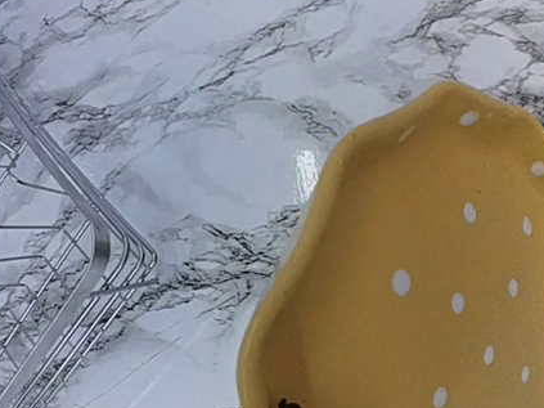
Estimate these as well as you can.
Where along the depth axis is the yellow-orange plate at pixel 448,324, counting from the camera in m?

0.134 m

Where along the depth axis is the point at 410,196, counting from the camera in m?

0.130 m

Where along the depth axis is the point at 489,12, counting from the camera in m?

0.284 m

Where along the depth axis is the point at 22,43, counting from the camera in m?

0.410 m

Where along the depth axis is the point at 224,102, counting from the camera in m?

0.325 m

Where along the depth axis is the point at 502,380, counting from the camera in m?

0.147 m

